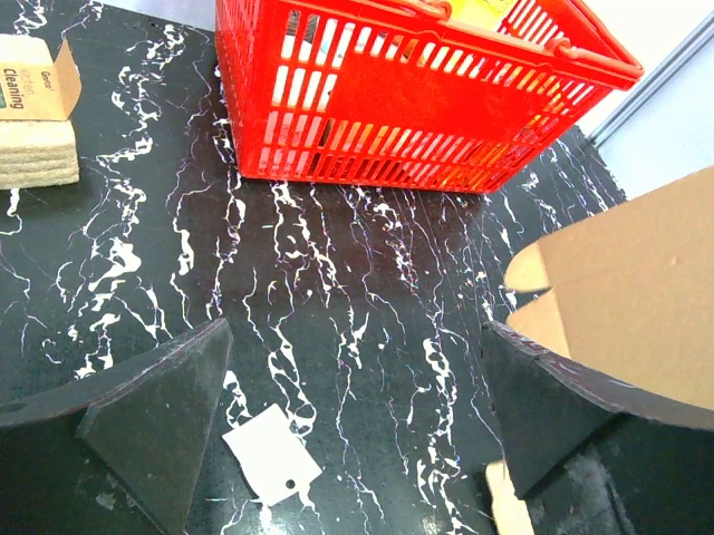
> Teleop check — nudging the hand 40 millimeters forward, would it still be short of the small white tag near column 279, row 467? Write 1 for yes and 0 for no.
0
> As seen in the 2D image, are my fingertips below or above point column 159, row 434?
The fingertips appear above point column 159, row 434 in the 2D image.
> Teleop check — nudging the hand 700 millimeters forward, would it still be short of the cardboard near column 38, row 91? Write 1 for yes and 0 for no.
0
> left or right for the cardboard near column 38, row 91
That's left.
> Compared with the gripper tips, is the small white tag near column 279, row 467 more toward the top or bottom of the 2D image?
The small white tag near column 279, row 467 is closer to the bottom edge than the gripper tips.
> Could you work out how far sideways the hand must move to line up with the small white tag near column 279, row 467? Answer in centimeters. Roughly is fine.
Looks like 6 centimeters to the left.
